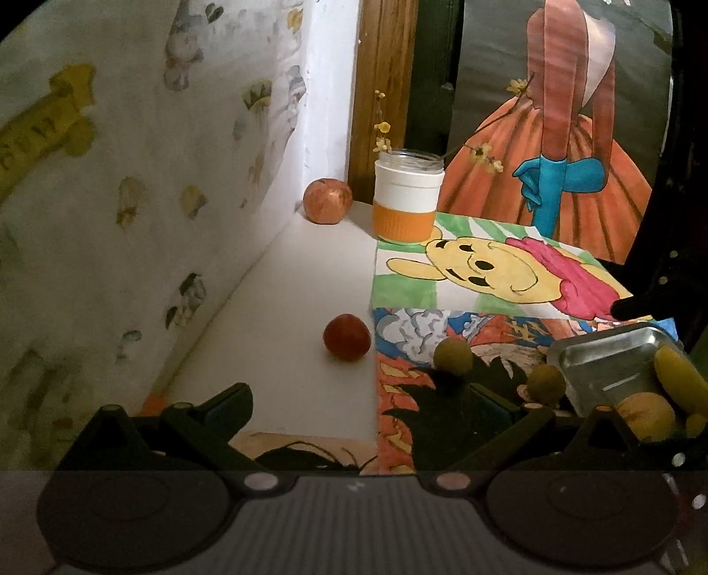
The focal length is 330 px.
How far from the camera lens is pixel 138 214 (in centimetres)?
11.6

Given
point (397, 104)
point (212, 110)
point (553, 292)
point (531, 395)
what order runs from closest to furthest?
point (212, 110) < point (531, 395) < point (553, 292) < point (397, 104)

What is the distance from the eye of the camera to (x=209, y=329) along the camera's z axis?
0.232 meters

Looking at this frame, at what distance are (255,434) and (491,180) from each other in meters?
0.677

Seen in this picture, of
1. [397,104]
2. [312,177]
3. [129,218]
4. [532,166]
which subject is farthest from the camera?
[532,166]

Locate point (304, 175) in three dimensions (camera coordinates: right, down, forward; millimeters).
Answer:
(-76, -193, 456)

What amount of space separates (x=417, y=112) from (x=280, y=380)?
59.6cm

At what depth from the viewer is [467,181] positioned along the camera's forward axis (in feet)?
2.117

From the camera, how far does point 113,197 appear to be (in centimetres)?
9.2

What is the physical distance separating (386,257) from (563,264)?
0.259 m

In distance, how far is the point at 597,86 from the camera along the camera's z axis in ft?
1.500

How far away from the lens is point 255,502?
0.051m

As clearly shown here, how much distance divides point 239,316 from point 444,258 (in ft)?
0.799

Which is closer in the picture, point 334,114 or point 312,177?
point 334,114

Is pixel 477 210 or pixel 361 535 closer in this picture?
pixel 361 535

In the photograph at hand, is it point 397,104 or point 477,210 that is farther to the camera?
point 477,210

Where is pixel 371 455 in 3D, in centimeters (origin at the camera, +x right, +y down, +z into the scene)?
(0.8, 8.1, 16.6)

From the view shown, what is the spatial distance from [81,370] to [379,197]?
1.145ft

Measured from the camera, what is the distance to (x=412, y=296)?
0.987 ft

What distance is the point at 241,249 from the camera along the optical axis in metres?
0.288

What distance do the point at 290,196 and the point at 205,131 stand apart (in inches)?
10.41

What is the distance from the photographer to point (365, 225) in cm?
43.0

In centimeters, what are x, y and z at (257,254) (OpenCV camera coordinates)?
(-10.1, -5.3, 32.2)
